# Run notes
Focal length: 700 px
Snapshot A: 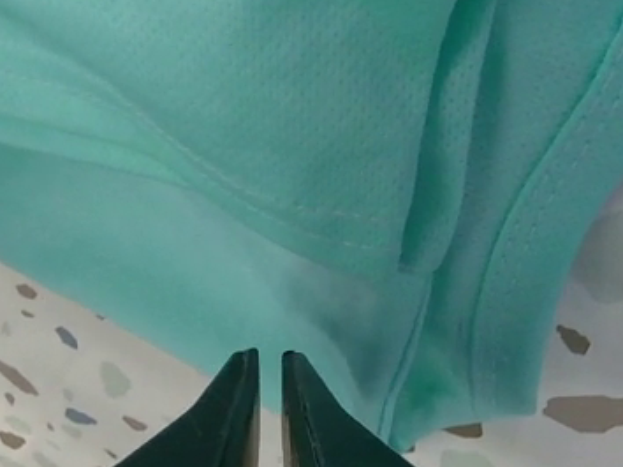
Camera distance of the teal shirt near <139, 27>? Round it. 10 cm
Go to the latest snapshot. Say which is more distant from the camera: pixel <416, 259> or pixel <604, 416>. pixel <604, 416>
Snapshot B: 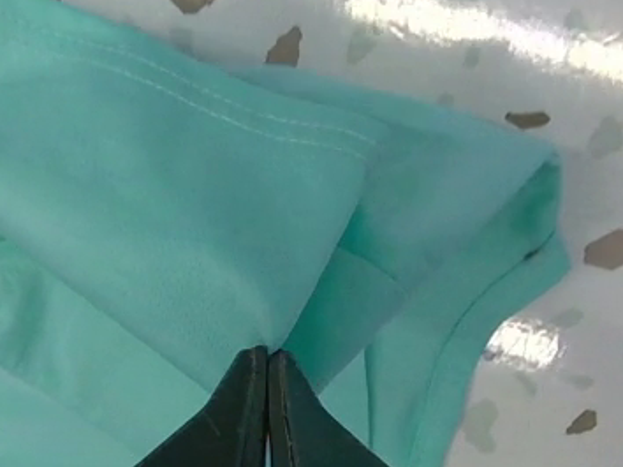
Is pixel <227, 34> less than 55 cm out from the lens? yep
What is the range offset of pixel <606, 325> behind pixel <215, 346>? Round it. 10 cm
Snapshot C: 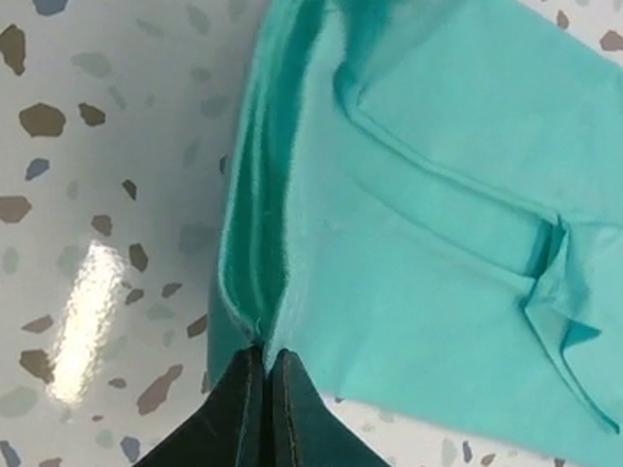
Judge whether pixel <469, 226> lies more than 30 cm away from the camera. yep
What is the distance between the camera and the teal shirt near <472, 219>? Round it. 40 cm
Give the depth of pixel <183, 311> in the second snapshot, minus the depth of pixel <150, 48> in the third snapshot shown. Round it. -15 cm
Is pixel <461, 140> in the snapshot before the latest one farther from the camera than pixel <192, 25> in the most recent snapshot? nope
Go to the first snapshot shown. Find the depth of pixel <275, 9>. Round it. 10 cm
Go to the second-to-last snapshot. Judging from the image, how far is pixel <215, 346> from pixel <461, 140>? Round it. 12 cm
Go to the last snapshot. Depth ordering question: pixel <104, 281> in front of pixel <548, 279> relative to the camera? yep
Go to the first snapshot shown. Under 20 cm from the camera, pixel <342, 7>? yep
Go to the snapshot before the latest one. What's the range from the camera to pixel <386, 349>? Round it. 27 cm
